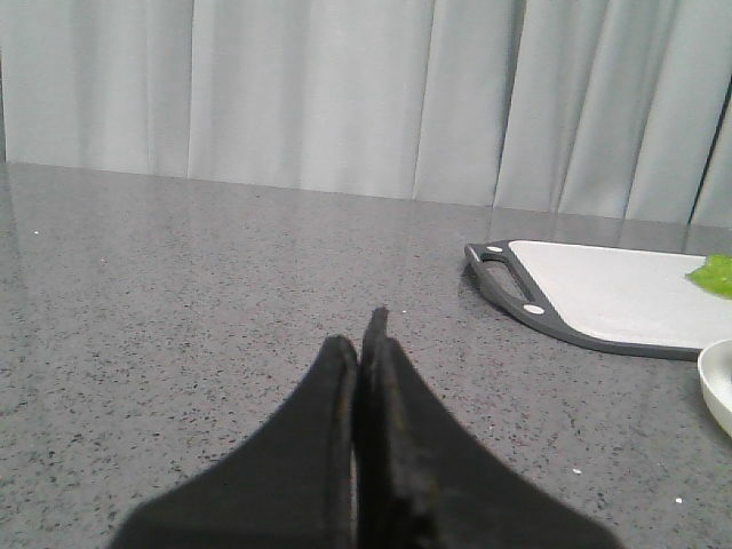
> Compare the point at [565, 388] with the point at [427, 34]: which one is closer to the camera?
the point at [565, 388]
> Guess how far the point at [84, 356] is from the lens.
about 0.32 m
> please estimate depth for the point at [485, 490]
about 0.07 m
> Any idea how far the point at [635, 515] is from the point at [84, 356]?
about 0.29 m
